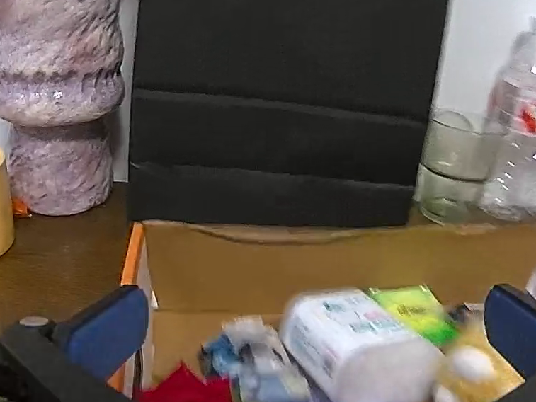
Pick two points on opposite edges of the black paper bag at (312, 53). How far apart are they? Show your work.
Physical size ~ 24.6 cm
Endpoints: (136, 32), (437, 68)
Apparent size = sqrt((437 - 136)**2 + (68 - 32)**2) = 303 px
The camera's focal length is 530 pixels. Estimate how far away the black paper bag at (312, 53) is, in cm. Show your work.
Depth = focal length * physical size / apparent size = 530 * 24.6 / 303 = 43.0 cm
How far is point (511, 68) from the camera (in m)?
0.534
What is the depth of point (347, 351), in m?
0.270
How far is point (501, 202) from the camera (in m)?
0.576
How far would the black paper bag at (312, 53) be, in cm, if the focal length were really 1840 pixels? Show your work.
Depth = focal length * physical size / apparent size = 1840 * 24.6 / 303 = 149.4 cm
